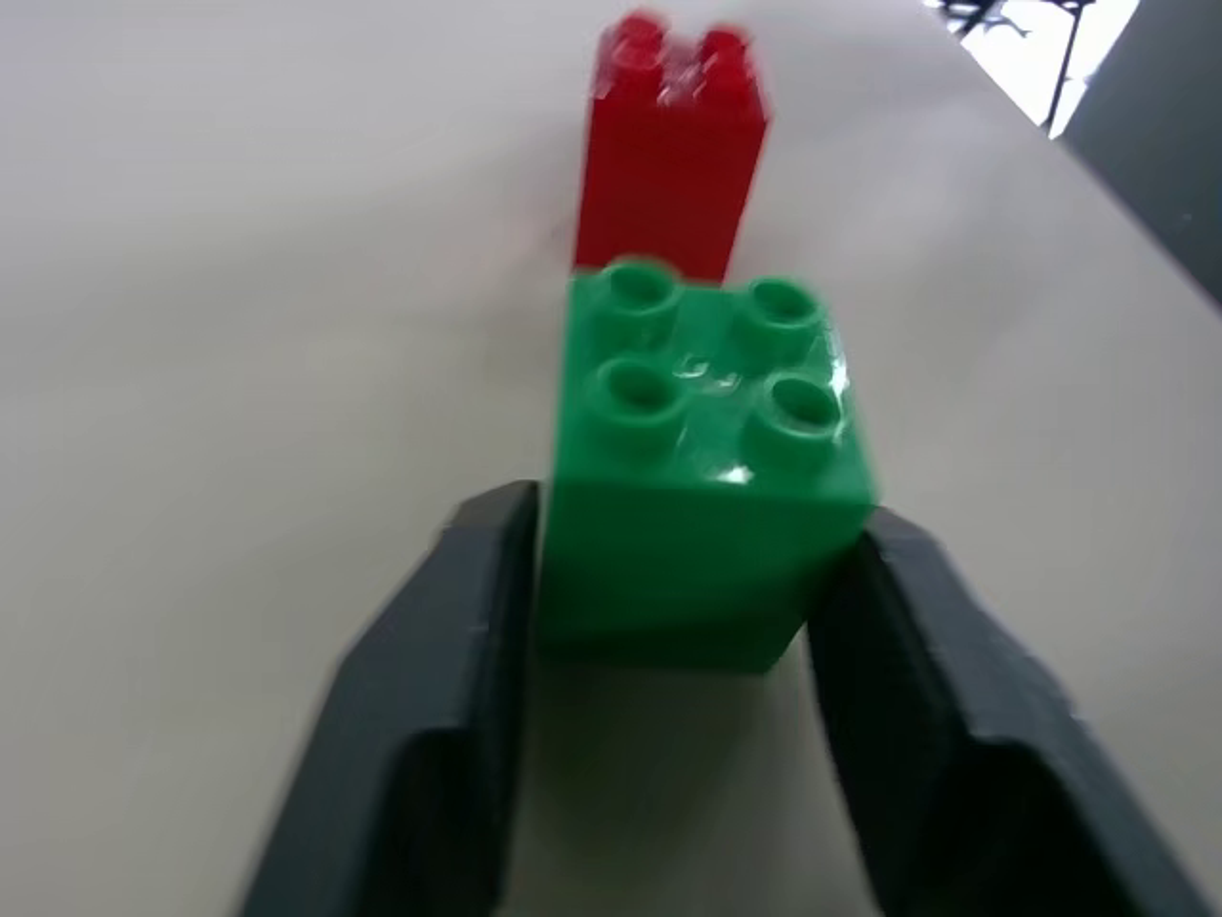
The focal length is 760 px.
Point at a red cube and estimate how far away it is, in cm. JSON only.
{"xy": [671, 161], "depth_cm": 13.2}
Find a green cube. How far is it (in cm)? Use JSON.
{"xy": [699, 459], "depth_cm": 7.8}
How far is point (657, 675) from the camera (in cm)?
9.1
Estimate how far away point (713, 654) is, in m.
0.091
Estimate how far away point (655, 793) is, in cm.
8.4
